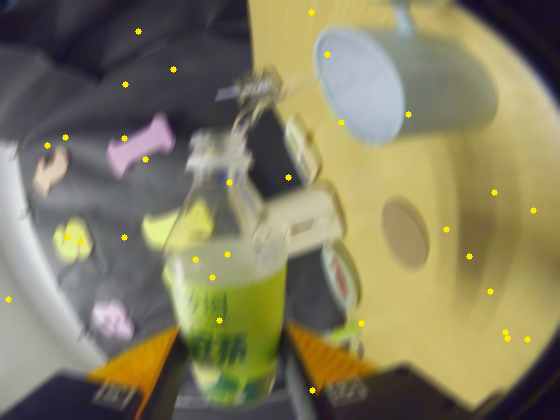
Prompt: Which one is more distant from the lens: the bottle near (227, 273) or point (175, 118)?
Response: point (175, 118)

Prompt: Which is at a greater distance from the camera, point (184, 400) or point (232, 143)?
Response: point (184, 400)

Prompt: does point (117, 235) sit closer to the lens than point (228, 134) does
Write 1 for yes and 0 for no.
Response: 0

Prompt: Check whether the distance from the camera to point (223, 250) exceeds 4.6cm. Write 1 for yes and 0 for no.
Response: 1

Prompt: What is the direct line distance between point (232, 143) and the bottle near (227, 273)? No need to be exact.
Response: 6cm

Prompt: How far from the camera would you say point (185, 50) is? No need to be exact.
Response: 68cm

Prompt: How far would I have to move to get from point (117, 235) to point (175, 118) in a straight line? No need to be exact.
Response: 56cm

